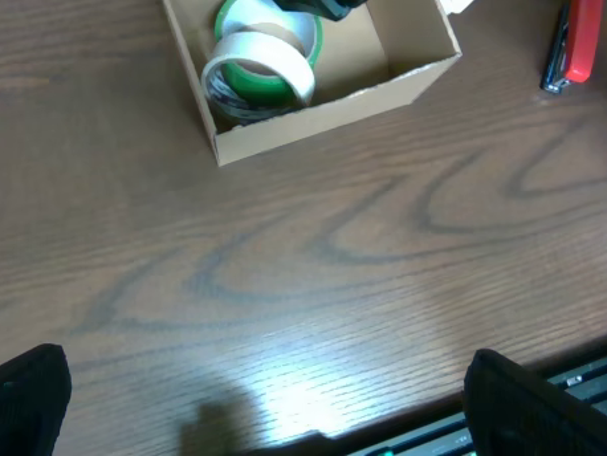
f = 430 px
The box near <391, 45> lies ahead of the gripper tips, along the gripper axis, by 0.356 metres.
In the photo, the box near <391, 45> is found to the right of the gripper.
Distance from the fingertips to the tape roll near <256, 49>: 0.258 metres.
The gripper, to aim squarely at the box near <391, 45>, must move in the image up.
